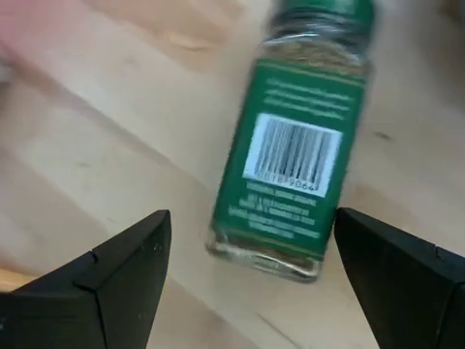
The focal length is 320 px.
Operator: Wrist camera view: which way, up or down, to aim the gripper at the spice jar @ x=280, y=192?
Robot: It has to go up to point at the spice jar @ x=280, y=192.
